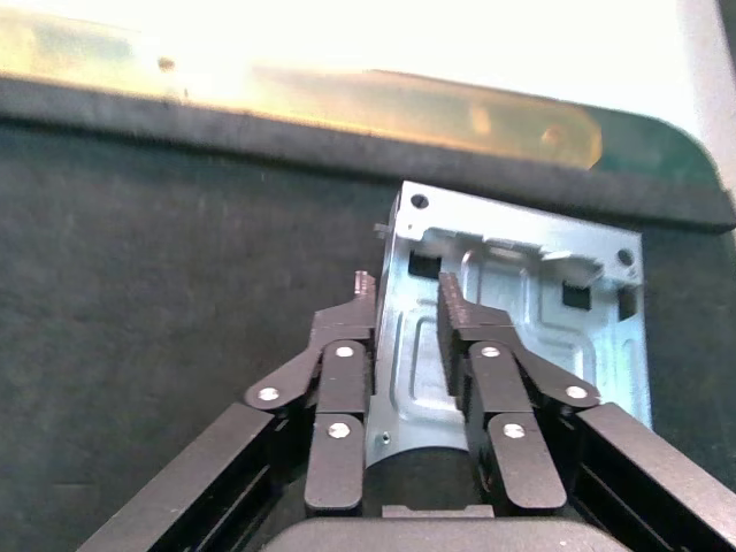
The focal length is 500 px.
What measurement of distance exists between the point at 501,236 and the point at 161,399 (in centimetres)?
13.3

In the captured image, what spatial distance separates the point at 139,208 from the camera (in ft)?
0.667

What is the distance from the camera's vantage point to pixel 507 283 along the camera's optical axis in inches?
7.13

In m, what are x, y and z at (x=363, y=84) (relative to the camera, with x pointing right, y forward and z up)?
(-0.002, 0.242, 0.092)

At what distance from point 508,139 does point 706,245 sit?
0.112 m

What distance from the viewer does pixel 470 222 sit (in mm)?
174

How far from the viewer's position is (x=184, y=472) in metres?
0.078

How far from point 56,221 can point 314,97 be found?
121mm

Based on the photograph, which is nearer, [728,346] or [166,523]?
[166,523]

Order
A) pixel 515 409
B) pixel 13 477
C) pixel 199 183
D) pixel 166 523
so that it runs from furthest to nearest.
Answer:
1. pixel 199 183
2. pixel 13 477
3. pixel 515 409
4. pixel 166 523

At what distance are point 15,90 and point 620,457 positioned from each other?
0.249 m

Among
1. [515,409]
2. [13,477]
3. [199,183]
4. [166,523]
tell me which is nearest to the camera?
[166,523]

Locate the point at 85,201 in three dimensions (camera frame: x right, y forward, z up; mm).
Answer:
(-113, 201, 30)

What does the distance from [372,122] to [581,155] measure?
4.14 inches

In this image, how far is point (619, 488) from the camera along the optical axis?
0.272 ft

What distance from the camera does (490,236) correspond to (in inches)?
6.82

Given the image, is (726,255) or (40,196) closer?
(40,196)

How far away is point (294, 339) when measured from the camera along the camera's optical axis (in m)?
0.195

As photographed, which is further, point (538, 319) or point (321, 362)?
point (538, 319)

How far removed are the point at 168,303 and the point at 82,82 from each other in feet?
0.354

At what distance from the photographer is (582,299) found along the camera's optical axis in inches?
7.20

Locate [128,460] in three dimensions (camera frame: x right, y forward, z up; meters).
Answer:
(-0.082, 0.170, -0.063)

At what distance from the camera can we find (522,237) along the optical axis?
175 mm
